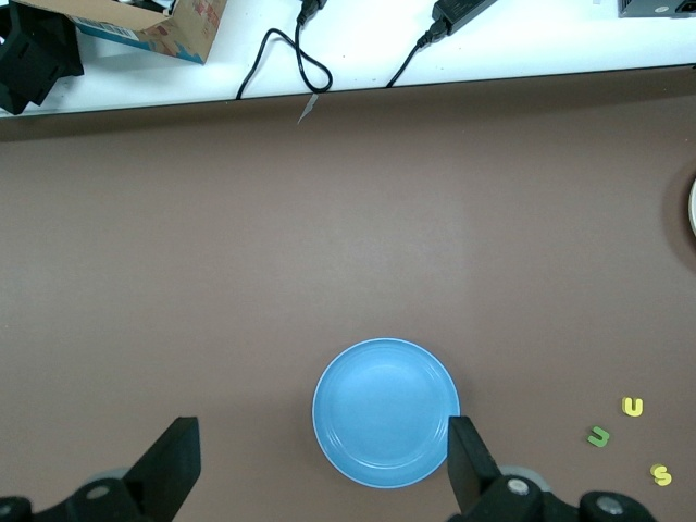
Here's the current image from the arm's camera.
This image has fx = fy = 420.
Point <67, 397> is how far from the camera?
600 mm.
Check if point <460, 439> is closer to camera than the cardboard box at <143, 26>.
Yes.
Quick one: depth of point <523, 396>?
585 mm.
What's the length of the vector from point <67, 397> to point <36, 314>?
131 mm.
